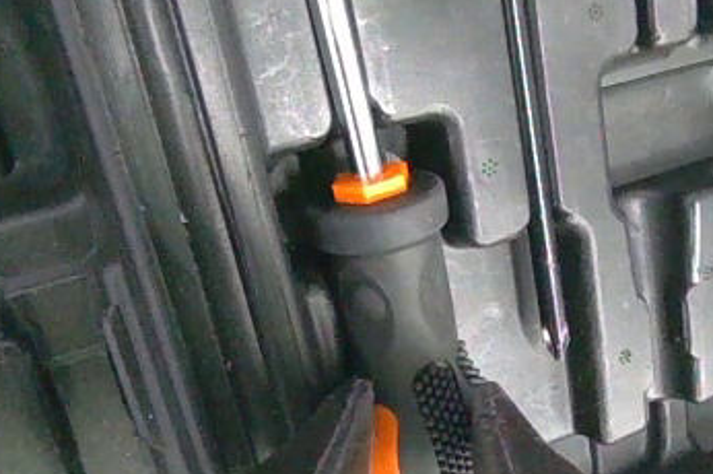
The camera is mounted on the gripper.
[request] How far in front of the tool tip does the screwdriver at (394, 268) sit along the tool axis, ignoring sideways offset? A rough figure will do.
[reply] about 1 centimetre
